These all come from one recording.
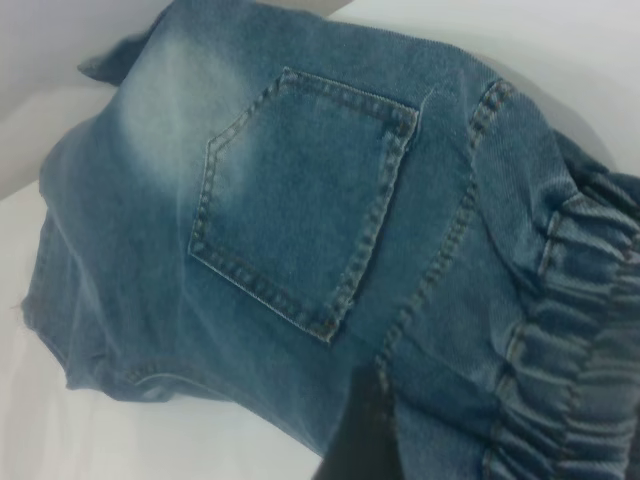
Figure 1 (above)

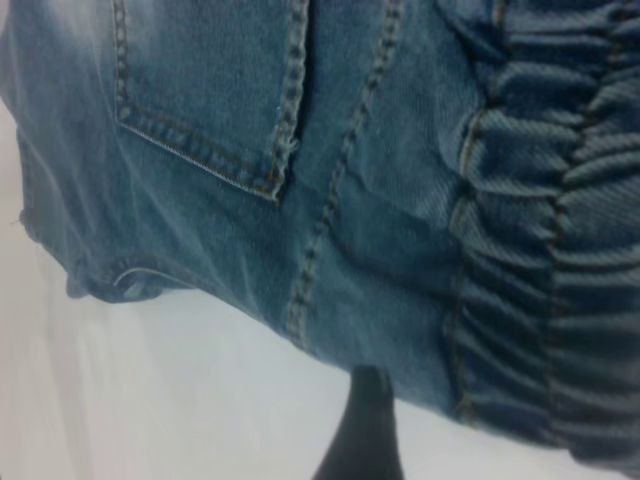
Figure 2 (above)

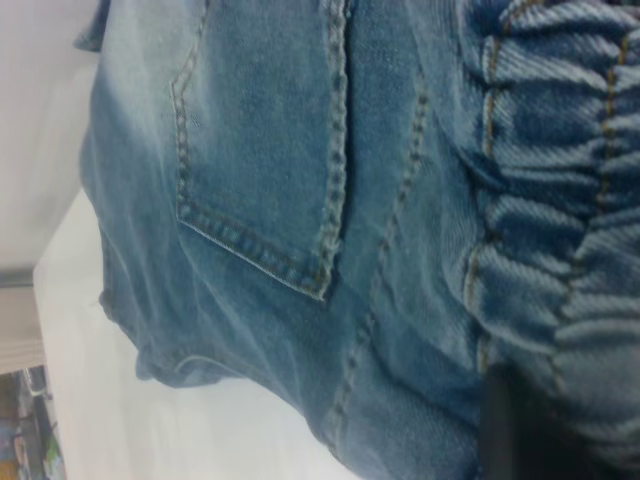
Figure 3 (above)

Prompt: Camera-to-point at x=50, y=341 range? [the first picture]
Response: About 508mm.

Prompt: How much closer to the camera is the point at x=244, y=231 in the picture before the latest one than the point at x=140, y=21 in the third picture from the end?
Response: 215mm.

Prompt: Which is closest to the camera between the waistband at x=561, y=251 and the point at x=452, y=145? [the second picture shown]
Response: The waistband at x=561, y=251.

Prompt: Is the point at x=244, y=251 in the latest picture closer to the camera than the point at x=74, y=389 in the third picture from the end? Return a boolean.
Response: True

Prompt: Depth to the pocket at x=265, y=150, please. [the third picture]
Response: About 242mm.

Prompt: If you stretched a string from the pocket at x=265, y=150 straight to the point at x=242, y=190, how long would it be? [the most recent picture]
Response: About 26mm.

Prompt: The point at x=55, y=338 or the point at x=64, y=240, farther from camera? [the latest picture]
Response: The point at x=55, y=338.

